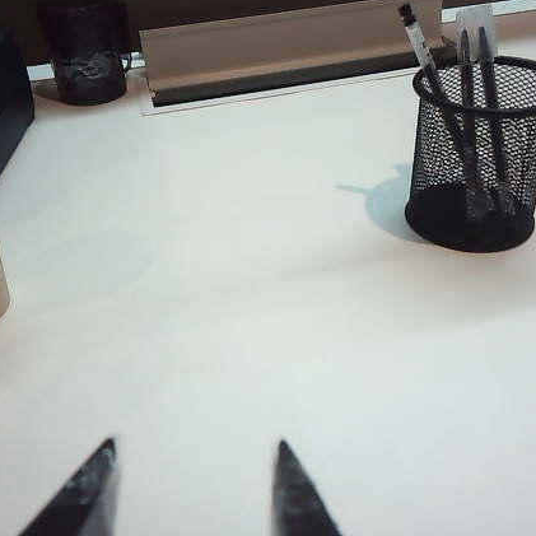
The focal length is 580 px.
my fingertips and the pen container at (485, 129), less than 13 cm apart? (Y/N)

N.

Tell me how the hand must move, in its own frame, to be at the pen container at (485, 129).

13.7 cm right, 2.7 cm down, 24.6 cm forward.

